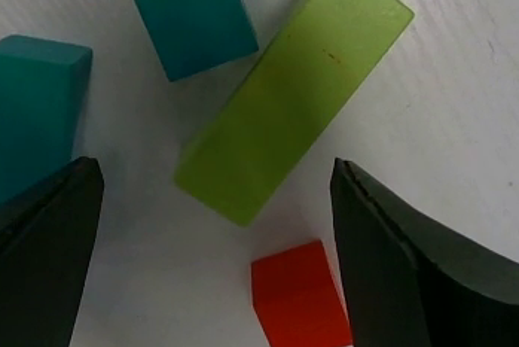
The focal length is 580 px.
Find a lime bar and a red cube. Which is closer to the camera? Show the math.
Lime bar: pixel (347, 20), depth: about 14.8 cm
Red cube: pixel (296, 303), depth: about 17.4 cm
Comparison: 14.8 < 17.4
Answer: lime bar
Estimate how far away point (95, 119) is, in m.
0.18
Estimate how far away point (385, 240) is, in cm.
9.8
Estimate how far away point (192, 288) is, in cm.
19.9
